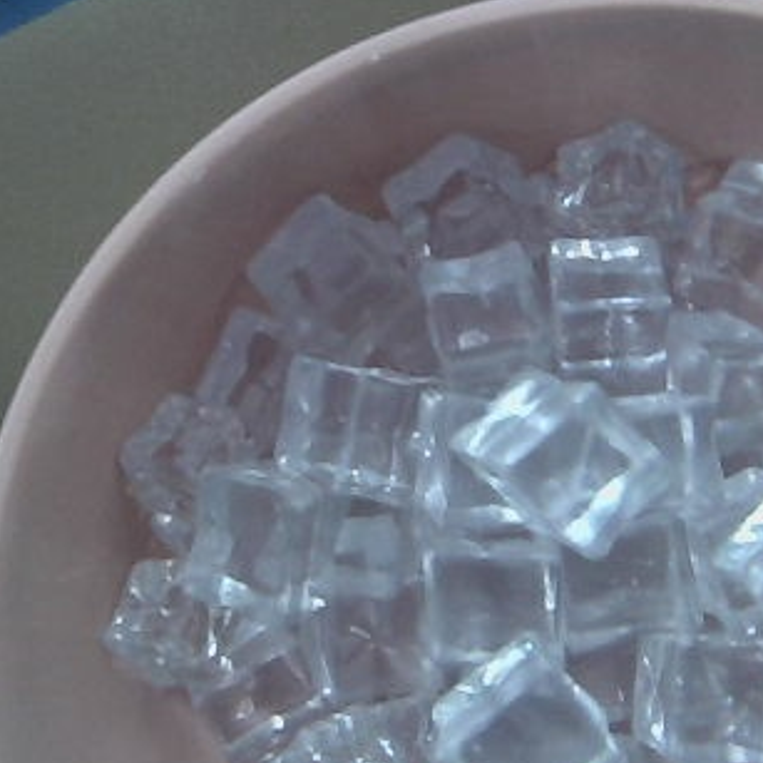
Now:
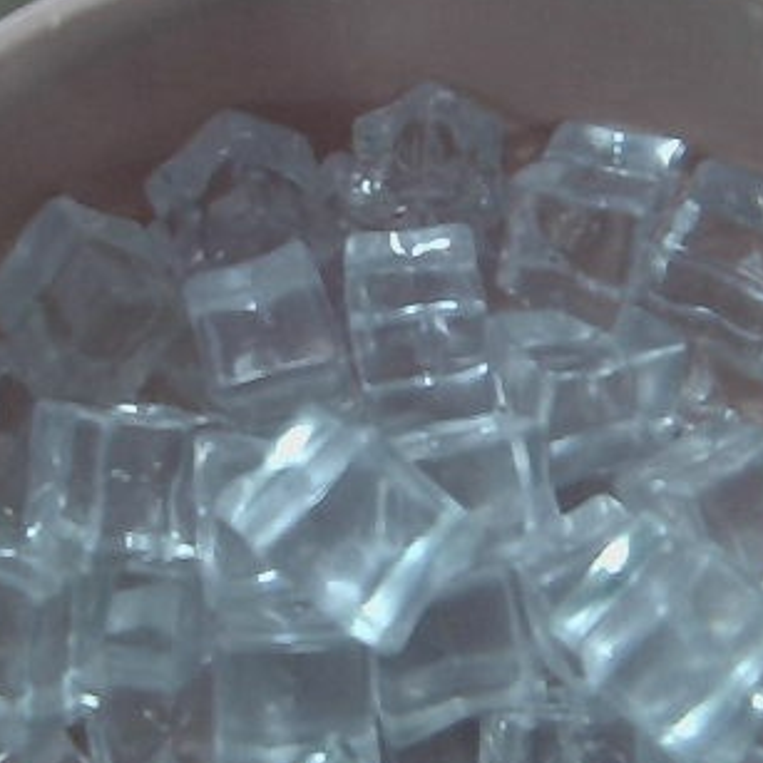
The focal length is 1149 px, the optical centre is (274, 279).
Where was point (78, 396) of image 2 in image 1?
[322, 355]
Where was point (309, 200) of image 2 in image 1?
[519, 209]
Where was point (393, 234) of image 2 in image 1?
[586, 242]
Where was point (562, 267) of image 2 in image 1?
[730, 277]
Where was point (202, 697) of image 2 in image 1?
[402, 613]
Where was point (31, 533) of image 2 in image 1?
[281, 461]
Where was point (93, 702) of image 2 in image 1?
[322, 606]
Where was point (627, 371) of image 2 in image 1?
out of view
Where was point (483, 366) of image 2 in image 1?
[662, 353]
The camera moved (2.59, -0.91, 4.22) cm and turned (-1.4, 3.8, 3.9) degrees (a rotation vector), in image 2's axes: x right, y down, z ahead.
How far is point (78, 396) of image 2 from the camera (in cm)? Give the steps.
Match in image 1: (322, 355)
Lens distortion: small
Without the rotation = (322, 355) rotated by (1.4, -3.8, -3.9) degrees = (250, 326)
Shift in x = 250 - 78 = 172 px
Pixels from centre = 250 - 274 = -24 px
Depth = (focal length · move right - pixels from centre · move ahead) / shift = (1149 · 2.59 - (-24) · 4.22) / 172 = (2975.91 - (-101.28)) / 172 = 3077.19 / 172 = 17.9 cm
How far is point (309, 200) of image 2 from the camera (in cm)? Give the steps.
Match in image 1: (519, 209)
Lens distortion: small
Without the rotation = (519, 209) rotated by (1.4, -3.8, -3.9) degrees = (435, 168)
Shift in x = 435 - 309 = 126 px
Pixels from centre = 435 - 274 = 161 px
Depth = (focal length · move right - pixels from centre · move ahead) / shift = (1149 · 2.59 - 161 · 4.22) / 126 = (2975.91 - 679.42) / 126 = 2296.49 / 126 = 18.2 cm
